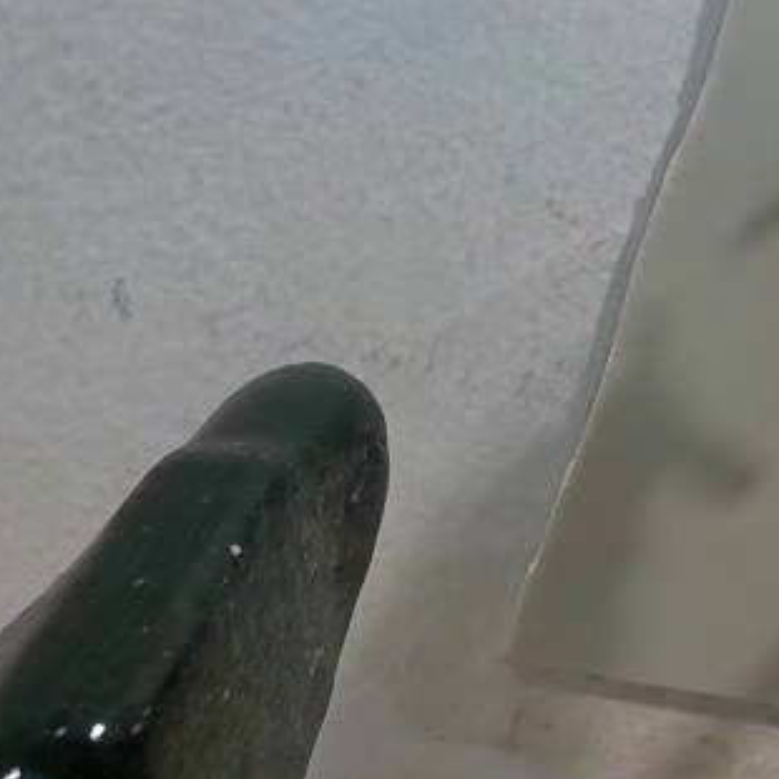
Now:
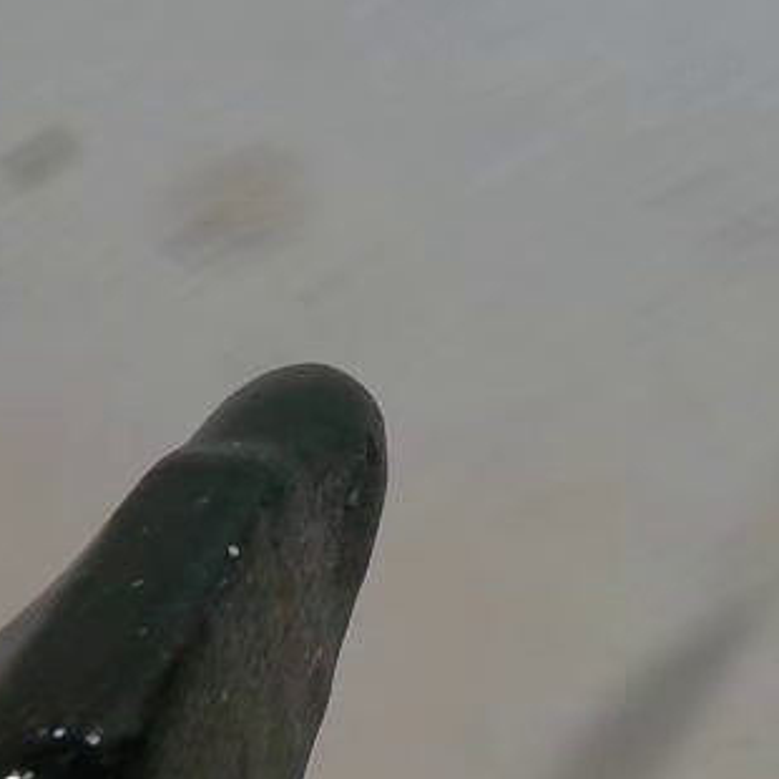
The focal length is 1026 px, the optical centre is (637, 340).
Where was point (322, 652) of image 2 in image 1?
on the gripper
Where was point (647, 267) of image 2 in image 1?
hidden
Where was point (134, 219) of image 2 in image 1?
out of view
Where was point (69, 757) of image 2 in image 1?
on the gripper
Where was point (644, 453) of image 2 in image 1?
hidden
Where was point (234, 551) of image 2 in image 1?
on the gripper
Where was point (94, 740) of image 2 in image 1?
on the gripper
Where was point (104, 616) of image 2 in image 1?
on the gripper
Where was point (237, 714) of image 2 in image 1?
on the gripper
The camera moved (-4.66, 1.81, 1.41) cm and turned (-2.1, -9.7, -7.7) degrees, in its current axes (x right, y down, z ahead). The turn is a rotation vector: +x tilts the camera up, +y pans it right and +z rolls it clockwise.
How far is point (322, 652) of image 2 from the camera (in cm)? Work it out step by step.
Match in image 1: it moves with the camera, so can't triangulate
Depth by eye: about 8.5 cm
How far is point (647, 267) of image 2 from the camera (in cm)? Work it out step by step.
Match in image 1: hidden, so can't triangulate
Depth by eye: about 21.2 cm
